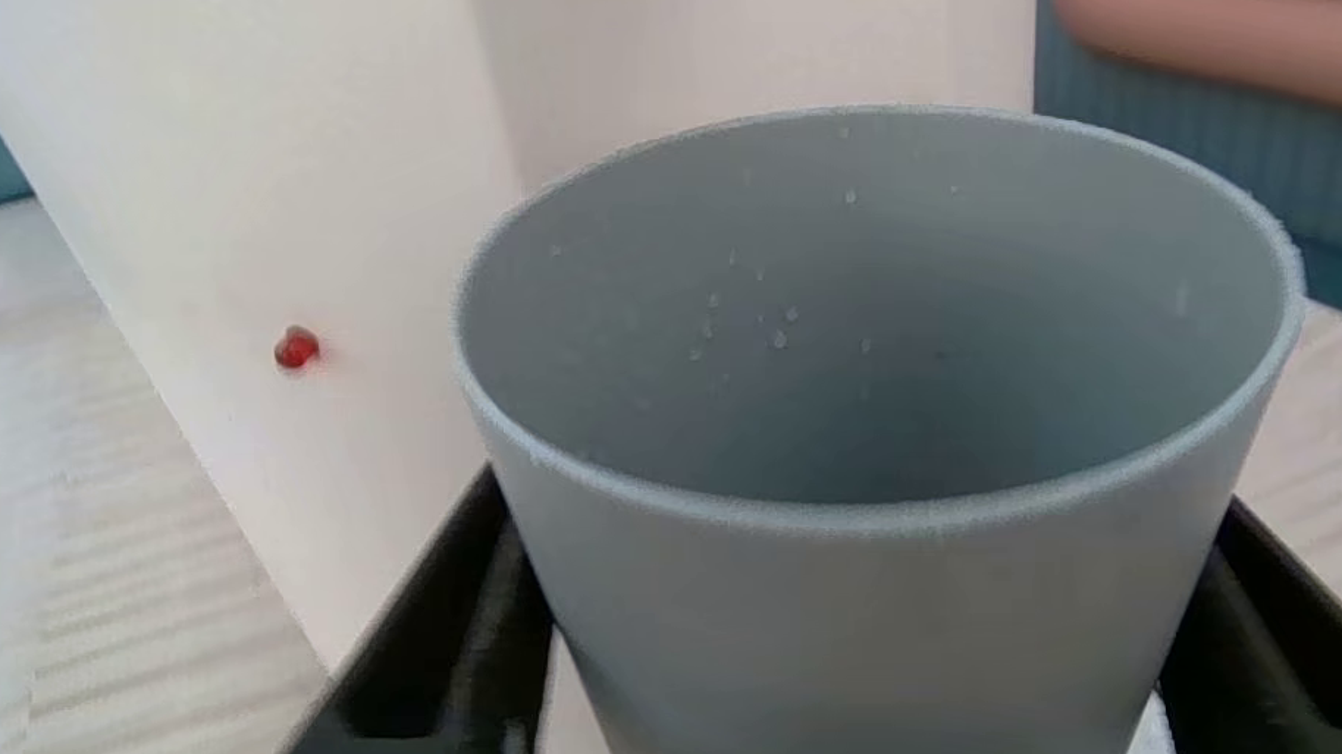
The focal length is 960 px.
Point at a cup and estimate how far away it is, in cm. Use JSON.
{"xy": [874, 342], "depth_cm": 12.7}
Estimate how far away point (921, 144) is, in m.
0.11
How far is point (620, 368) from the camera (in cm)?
11.3
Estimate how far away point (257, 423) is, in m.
0.17
